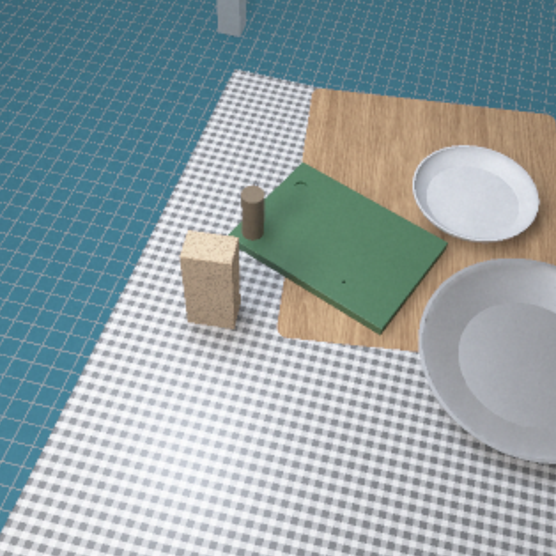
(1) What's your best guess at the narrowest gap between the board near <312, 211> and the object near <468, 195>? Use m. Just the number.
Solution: 0.01
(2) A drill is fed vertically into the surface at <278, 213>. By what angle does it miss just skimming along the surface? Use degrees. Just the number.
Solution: 90
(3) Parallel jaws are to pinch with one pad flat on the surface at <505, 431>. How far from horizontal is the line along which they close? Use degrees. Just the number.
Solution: 70
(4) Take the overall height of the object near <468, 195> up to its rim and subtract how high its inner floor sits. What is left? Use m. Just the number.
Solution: 0.02
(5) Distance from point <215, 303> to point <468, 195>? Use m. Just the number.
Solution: 0.37
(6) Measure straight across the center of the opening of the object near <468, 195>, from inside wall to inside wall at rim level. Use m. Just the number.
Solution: 0.16
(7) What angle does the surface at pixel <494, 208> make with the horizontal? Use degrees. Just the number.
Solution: 0
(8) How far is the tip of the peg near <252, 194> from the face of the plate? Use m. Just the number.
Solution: 0.07
